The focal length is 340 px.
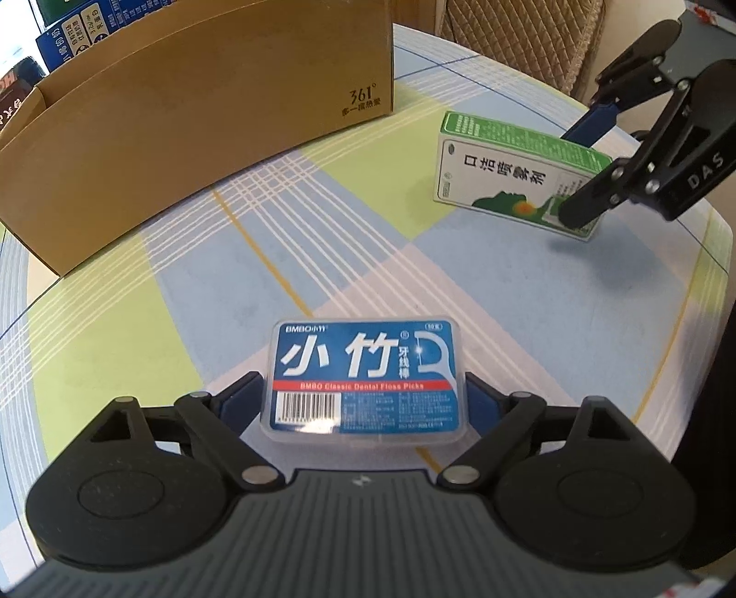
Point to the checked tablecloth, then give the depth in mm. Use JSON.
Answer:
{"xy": [321, 257], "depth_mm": 201}

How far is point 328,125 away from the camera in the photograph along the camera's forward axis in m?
0.26

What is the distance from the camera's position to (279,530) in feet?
0.15

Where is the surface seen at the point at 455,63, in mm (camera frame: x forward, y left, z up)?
(334, -116, 277)

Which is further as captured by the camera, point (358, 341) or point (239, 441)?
point (358, 341)

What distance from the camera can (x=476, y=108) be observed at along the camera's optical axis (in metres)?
0.28

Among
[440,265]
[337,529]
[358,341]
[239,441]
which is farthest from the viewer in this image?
[440,265]

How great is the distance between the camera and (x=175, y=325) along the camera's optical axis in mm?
183

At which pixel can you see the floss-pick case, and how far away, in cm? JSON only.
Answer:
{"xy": [365, 380], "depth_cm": 12.6}

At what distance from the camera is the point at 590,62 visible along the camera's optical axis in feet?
1.70

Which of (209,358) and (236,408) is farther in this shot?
(209,358)

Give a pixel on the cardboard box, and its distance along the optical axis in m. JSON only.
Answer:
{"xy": [207, 129], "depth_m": 0.204}

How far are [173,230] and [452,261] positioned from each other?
0.20 metres

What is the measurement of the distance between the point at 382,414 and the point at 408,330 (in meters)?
0.04

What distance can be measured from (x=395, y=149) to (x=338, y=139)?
4.9 centimetres

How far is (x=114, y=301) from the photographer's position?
19.6 centimetres

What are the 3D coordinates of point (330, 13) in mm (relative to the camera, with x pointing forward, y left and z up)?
(175, 19, 190)

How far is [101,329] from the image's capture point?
0.19m

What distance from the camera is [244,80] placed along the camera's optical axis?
18.9cm

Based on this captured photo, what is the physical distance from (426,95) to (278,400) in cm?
30.3
